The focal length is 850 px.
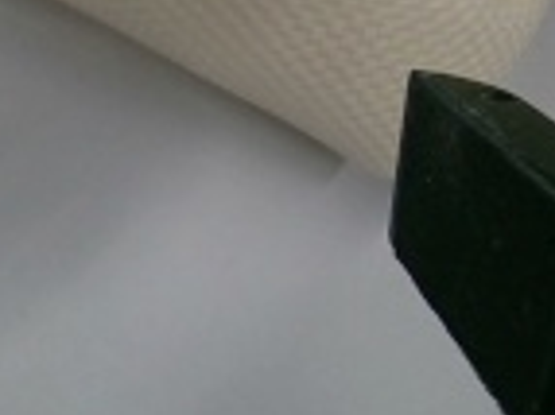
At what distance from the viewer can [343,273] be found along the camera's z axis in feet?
0.734

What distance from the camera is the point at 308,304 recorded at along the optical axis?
21.6cm

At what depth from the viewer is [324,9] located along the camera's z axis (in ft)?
0.601

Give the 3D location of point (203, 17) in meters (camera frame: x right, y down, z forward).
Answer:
(-0.016, -0.042, 0.184)

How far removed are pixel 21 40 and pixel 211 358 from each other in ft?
0.292

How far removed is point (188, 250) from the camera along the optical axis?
204 millimetres

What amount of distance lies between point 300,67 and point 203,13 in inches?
1.03

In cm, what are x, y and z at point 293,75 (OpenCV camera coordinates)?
(0.3, -3.0, 19.5)

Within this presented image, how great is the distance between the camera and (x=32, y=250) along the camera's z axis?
0.608 ft

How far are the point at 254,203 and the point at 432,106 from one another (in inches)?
4.55

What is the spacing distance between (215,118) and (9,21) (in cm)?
5.8

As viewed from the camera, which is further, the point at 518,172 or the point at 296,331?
the point at 296,331

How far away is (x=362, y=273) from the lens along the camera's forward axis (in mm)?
227

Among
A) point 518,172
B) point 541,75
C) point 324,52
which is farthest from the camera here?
point 541,75

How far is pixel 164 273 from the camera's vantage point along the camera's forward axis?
0.655 ft

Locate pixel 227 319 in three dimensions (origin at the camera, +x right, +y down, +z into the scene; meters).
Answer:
(-0.013, 0.026, 0.204)

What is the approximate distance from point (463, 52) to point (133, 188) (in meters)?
0.082

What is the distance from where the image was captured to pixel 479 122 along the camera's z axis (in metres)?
0.096

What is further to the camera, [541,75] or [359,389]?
[541,75]

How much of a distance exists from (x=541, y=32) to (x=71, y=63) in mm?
160

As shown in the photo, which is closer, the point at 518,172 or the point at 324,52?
the point at 518,172

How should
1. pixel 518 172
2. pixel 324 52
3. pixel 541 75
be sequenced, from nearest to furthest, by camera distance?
1. pixel 518 172
2. pixel 324 52
3. pixel 541 75

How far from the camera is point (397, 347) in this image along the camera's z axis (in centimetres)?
22.5
